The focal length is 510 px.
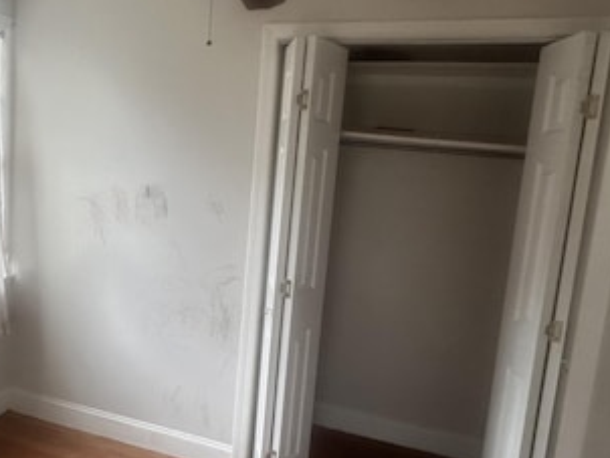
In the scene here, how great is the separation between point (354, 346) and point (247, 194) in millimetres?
1198

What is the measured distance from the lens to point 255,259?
230 centimetres

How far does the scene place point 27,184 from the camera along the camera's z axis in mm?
2426

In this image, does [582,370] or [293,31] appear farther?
[293,31]

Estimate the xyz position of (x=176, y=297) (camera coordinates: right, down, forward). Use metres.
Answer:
(-0.65, 0.34, 2.41)

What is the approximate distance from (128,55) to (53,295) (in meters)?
1.31

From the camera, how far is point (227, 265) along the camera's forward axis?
235 cm

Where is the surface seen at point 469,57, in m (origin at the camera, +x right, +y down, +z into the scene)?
(0.73, -0.81, 2.60)

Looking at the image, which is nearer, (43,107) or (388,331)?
(43,107)

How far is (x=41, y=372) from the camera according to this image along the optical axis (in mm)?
2571

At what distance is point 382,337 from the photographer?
2.96 meters

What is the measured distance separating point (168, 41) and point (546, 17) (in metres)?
1.47

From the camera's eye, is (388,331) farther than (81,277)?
Yes

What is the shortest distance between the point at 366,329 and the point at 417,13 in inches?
65.2

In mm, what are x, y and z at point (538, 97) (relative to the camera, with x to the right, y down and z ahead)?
(845, -502, 2163)

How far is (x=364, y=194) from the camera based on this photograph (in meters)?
2.88

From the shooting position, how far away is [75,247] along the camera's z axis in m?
2.44

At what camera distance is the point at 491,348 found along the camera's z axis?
287cm

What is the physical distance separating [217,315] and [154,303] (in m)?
0.33

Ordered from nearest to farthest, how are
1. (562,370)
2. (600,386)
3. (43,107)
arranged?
(600,386) → (562,370) → (43,107)

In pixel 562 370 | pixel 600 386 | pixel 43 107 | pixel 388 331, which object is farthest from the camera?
pixel 388 331

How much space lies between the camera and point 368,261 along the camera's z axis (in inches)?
115

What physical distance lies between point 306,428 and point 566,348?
110 centimetres
